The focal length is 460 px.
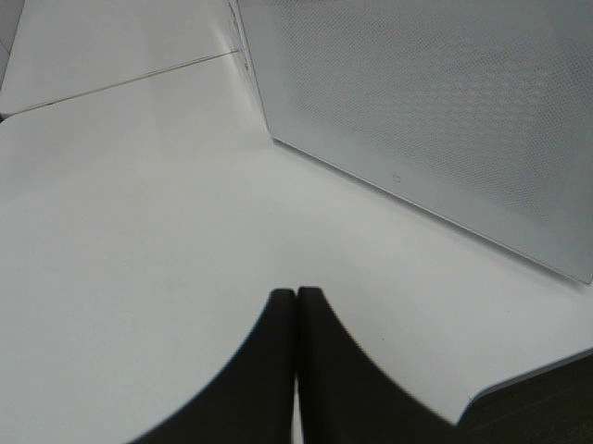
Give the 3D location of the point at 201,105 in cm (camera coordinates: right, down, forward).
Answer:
(-13.0, -13.4, 63.9)

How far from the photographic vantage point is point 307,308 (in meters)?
0.103

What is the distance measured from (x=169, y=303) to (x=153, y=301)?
0.055ft

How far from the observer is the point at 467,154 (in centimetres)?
35.7

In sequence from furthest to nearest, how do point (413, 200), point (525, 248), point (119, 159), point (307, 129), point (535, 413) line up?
1. point (119, 159)
2. point (307, 129)
3. point (413, 200)
4. point (525, 248)
5. point (535, 413)

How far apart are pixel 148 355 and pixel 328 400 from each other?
14.47 inches

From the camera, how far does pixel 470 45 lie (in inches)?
11.64

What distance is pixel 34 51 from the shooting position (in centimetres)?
83.4

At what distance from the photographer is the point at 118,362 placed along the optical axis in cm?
39.8

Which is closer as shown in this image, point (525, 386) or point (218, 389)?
point (218, 389)

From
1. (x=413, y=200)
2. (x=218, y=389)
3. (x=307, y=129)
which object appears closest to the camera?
(x=218, y=389)

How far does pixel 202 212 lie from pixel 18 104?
429 mm

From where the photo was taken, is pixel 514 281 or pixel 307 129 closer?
pixel 514 281

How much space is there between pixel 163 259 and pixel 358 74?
0.263 m

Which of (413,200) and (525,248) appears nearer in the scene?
(525,248)

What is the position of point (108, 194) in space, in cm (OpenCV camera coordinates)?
(-22.0, -0.9, 54.5)

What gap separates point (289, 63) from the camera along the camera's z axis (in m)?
0.446

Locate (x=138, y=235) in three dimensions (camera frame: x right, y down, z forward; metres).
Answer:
(-0.168, 0.036, 0.495)

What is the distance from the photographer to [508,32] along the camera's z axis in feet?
0.896

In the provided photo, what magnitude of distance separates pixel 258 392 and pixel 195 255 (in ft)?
1.323

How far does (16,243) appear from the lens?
51.5 cm

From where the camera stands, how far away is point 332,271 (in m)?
0.424

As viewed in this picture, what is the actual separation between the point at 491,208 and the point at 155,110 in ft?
1.536
